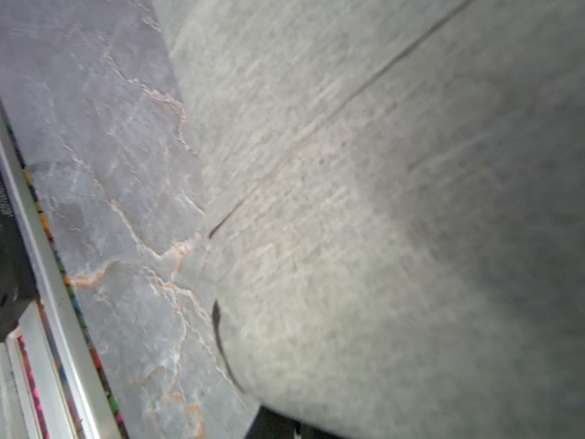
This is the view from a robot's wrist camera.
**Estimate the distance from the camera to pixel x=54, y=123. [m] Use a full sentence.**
From the look of it, pixel x=54, y=123 is 0.199 m from the camera.

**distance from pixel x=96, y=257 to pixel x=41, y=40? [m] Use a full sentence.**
Taking depth into account, pixel x=96, y=257 and pixel x=41, y=40 are 0.228 m apart.

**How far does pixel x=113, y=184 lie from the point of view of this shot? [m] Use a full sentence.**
The z-distance from the camera to pixel x=113, y=184 is 0.160 m.

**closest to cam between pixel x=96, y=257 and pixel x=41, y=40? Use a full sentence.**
Depth-wise, of pixel x=96, y=257 and pixel x=41, y=40, the nearer is pixel x=96, y=257.

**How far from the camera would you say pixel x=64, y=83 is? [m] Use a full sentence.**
In this image, the depth of pixel x=64, y=83 is roughly 0.202 m.

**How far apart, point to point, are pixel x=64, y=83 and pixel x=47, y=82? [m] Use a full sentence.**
Pixel x=64, y=83 and pixel x=47, y=82 sit about 0.030 m from each other.

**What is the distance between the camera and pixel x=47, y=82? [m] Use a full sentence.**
In camera coordinates, pixel x=47, y=82 has a depth of 0.215 m.

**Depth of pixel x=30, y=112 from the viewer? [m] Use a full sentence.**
The estimated depth of pixel x=30, y=112 from the camera is 0.220 m.

